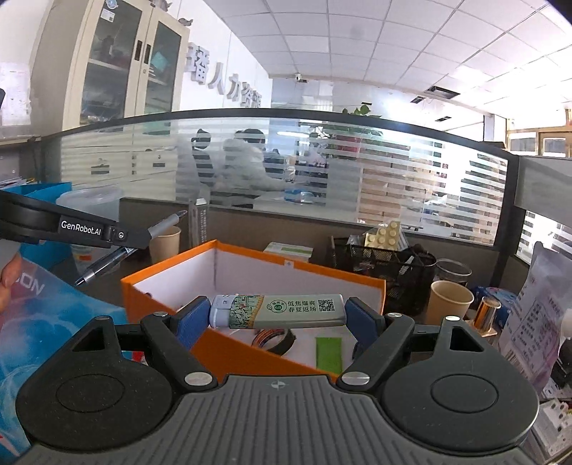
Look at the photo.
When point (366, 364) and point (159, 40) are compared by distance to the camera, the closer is point (366, 364).
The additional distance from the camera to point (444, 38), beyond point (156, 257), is 1.341 metres.
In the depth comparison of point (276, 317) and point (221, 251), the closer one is point (276, 317).
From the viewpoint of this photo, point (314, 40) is 2.725 metres away.
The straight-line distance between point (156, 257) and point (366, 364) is 0.516 metres.
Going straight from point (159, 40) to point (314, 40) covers 2.524 metres.
